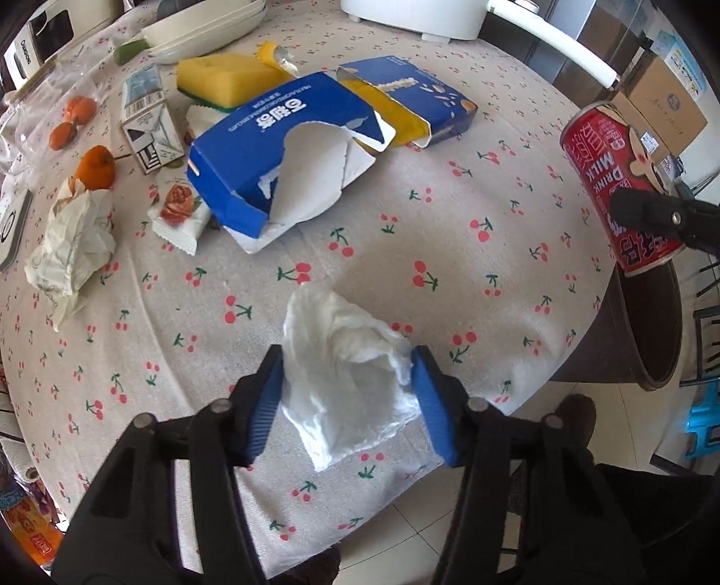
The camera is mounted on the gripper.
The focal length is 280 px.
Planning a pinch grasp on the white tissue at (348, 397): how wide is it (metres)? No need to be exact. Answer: To fit around the white tissue at (348, 397), the fingers should spread 0.05 metres.
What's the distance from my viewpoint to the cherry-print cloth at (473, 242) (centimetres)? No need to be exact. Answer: The depth of the cherry-print cloth at (473, 242) is 14 centimetres.
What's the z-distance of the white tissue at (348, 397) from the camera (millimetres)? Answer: From where the picture was taken, the white tissue at (348, 397) is about 97 millimetres away.
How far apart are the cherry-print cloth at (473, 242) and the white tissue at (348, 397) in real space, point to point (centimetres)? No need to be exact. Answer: distance from the cherry-print cloth at (473, 242) to the white tissue at (348, 397) is roughly 10 centimetres
